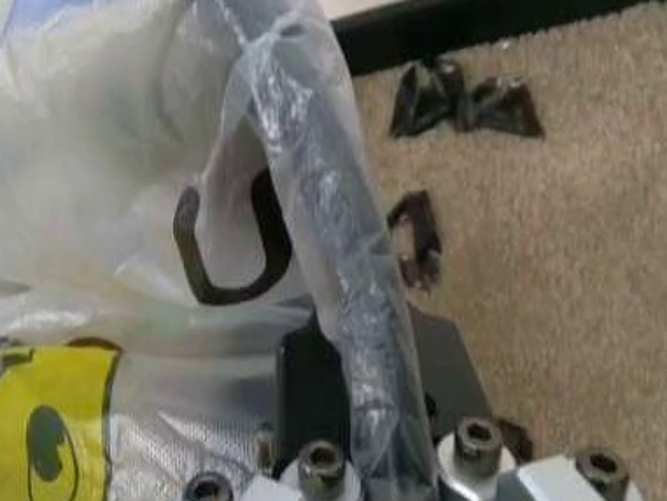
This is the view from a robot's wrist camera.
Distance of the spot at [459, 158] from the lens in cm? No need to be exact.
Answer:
49
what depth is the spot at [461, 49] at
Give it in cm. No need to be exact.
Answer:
53
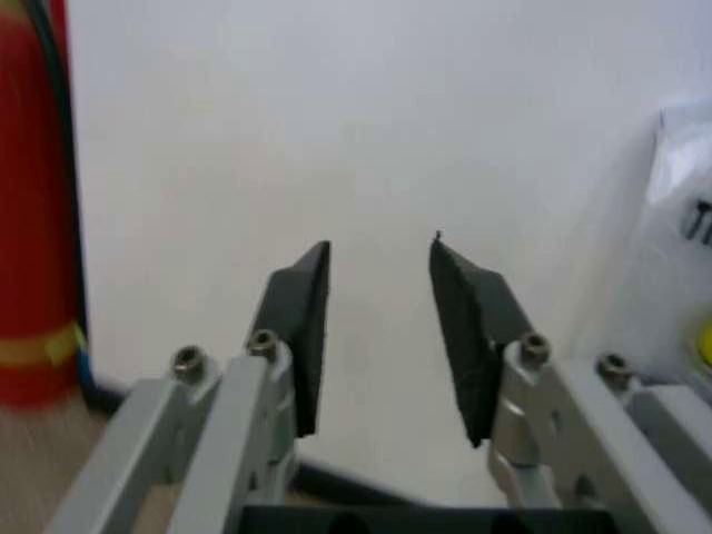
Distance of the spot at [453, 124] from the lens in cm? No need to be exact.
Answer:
39
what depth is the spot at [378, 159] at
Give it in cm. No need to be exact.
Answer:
41
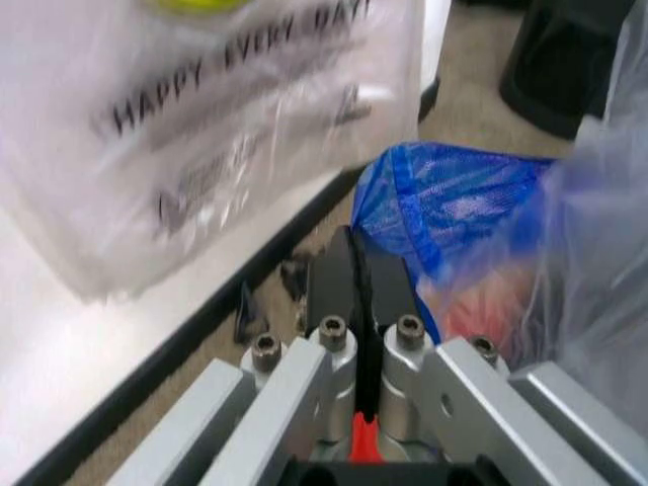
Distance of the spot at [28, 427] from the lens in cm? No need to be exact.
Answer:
34
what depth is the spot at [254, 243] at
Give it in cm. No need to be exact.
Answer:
49
